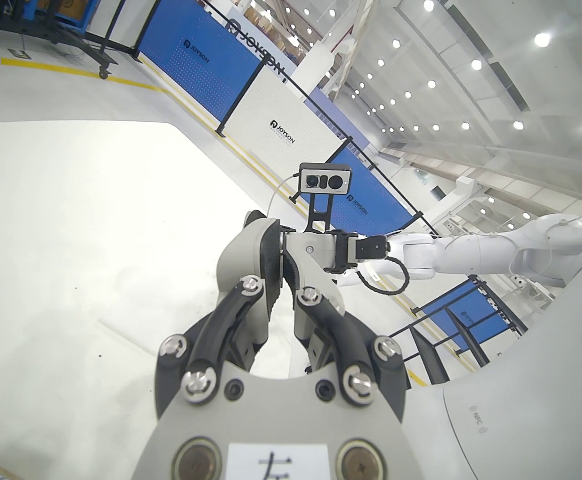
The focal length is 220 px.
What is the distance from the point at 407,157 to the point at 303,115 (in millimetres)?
5372

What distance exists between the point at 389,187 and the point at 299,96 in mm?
1999

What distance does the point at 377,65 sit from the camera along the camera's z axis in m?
5.796

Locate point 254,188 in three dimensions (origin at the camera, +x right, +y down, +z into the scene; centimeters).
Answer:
(-37.5, -68.7, 288.7)

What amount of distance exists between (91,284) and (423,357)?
7.480ft

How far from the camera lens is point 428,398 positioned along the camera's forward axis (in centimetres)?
37.8

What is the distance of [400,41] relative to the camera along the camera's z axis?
454.5 centimetres

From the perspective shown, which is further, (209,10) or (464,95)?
(464,95)

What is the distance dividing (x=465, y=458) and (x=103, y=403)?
47.9 centimetres

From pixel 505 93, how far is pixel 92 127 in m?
6.254

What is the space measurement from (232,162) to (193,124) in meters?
0.700

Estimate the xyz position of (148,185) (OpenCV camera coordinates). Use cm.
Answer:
(-26.9, -11.0, 42.5)

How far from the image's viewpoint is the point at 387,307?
332.1 cm

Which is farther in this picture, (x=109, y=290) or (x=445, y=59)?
(x=445, y=59)

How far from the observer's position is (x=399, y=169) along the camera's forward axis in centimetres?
670.9

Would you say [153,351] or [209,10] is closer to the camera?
[153,351]

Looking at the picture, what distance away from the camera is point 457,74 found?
13.820ft

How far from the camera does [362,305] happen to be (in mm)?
2684

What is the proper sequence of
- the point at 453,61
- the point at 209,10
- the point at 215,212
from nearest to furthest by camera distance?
the point at 215,212
the point at 209,10
the point at 453,61

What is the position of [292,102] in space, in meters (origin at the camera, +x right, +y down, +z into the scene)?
(0.124, -1.826, 2.818)

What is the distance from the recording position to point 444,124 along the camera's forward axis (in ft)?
18.760

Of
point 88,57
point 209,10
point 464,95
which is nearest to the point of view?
point 88,57

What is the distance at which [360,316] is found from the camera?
2.457 m
